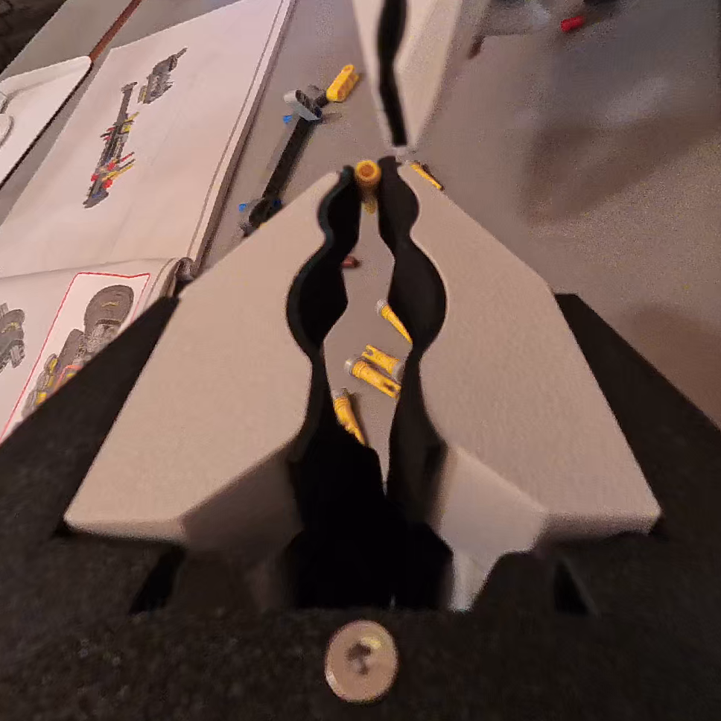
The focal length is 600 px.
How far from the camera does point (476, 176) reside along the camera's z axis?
0.245 m

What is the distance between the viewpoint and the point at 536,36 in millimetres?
266

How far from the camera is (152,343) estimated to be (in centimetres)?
8.9

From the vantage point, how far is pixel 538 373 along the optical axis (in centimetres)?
8.4

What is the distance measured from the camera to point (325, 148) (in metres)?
0.298

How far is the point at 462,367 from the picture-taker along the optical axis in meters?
0.085
